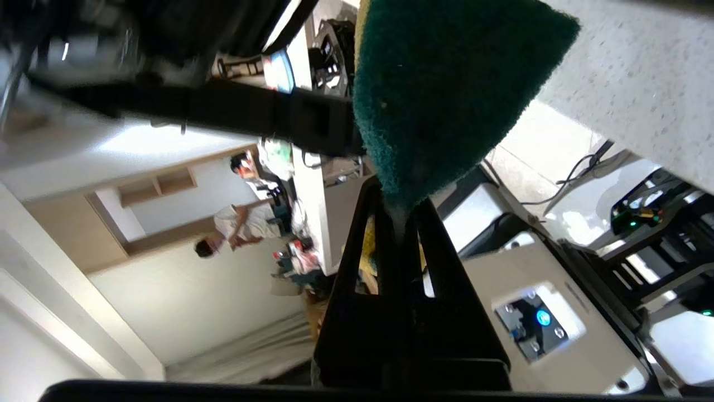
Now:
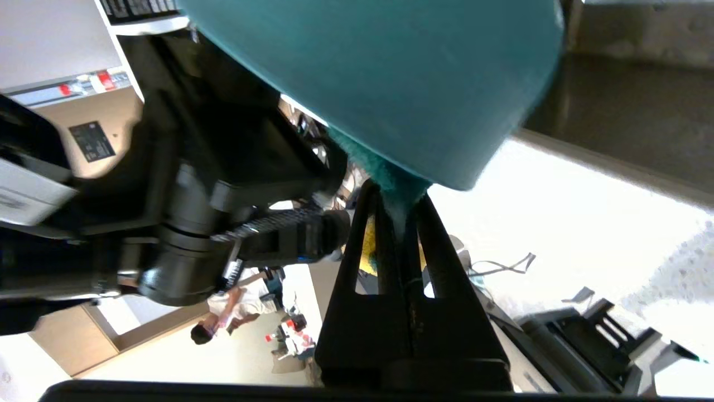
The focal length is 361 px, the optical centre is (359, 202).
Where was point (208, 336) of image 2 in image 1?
[210, 251]
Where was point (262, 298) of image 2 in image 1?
[269, 221]
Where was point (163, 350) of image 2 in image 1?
[169, 260]
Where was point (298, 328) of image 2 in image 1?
[305, 249]
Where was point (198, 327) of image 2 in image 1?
[203, 242]
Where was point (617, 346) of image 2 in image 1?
[630, 290]
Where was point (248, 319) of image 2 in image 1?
[252, 241]
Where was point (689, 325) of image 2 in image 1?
out of view
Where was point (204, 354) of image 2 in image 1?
[206, 269]
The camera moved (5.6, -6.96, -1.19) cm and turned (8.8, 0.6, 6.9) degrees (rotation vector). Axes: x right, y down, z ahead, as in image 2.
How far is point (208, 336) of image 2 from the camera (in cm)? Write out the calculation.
Match in image 1: (210, 251)
Lens distortion: small
Corrected for the turn = (210, 251) rotated by (-8.8, -0.6, -6.9) degrees = (211, 328)
Disparity in y = 328 − 336 = -8 px, too small to triangulate
Depth ≈ 316.4 cm
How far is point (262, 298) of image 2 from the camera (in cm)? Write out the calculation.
Match in image 1: (269, 221)
Lens distortion: small
Corrected for the turn = (269, 221) rotated by (-8.8, -0.6, -6.9) degrees = (269, 289)
Disparity in y = 289 − 298 = -9 px, too small to triangulate
Depth ≈ 290.9 cm
